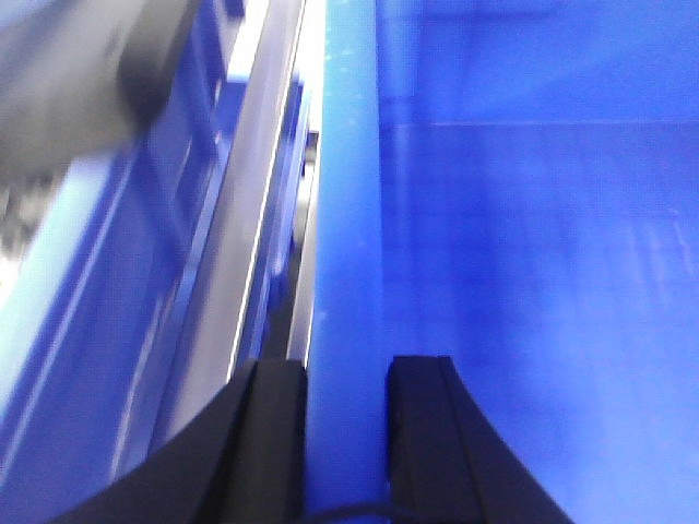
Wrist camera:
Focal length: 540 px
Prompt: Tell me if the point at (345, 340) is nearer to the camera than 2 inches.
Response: No.

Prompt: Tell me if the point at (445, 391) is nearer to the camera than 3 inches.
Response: No.

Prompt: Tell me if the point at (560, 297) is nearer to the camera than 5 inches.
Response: No.

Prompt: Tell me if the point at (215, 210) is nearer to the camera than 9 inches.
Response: No.

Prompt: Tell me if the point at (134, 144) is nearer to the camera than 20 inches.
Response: Yes.

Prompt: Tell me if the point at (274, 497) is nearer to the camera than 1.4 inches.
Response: No.

